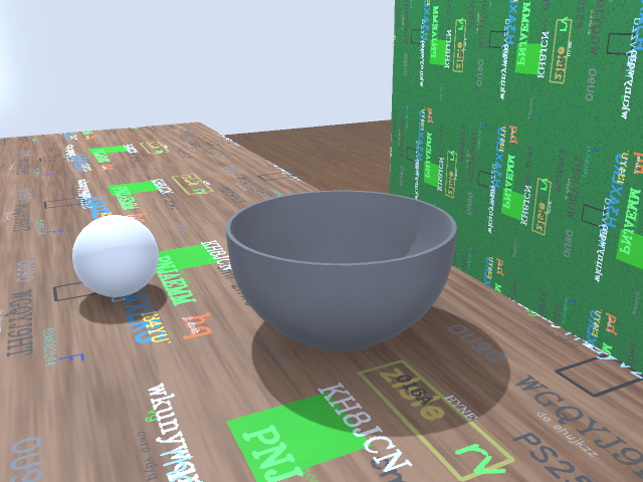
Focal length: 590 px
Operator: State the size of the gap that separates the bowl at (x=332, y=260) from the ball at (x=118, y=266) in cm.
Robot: 5.3
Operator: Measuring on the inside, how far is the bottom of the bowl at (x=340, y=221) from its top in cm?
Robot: 4.5
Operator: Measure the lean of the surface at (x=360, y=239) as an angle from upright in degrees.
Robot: 20
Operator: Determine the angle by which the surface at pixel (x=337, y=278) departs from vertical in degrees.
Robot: 1
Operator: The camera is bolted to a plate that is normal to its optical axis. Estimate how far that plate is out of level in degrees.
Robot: 69
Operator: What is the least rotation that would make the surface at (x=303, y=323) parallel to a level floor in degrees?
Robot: 66
